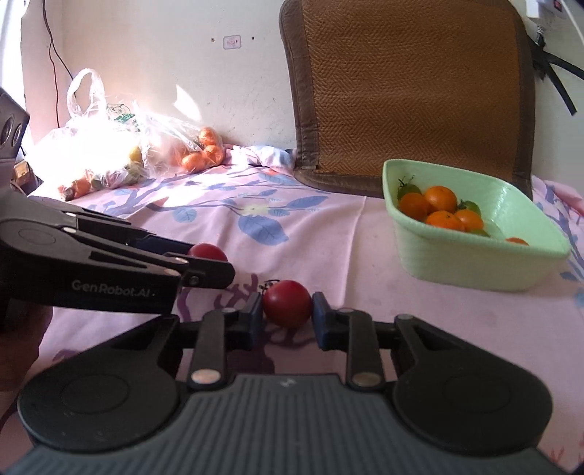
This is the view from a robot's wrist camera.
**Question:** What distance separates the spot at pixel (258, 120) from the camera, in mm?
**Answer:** Approx. 422 millimetres.

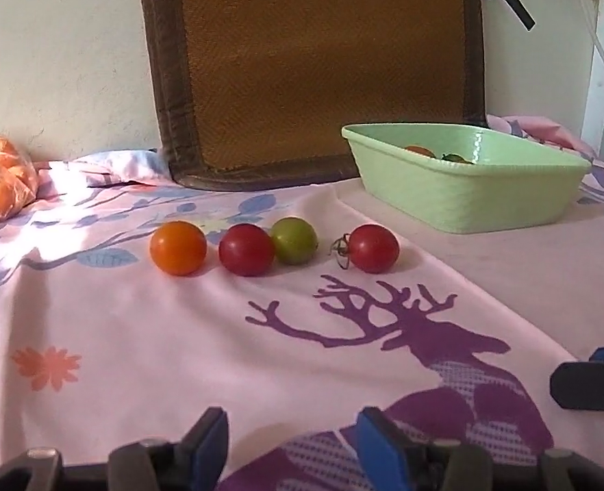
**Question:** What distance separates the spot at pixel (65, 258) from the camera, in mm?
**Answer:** Approx. 291 millimetres.

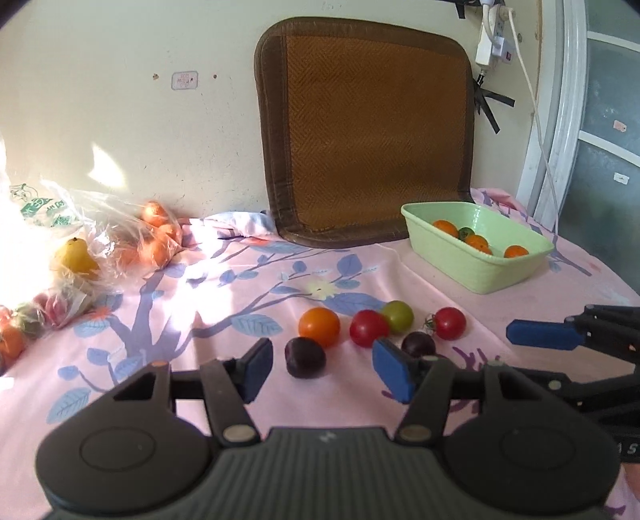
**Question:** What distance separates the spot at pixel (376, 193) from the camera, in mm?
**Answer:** Approx. 448 millimetres.

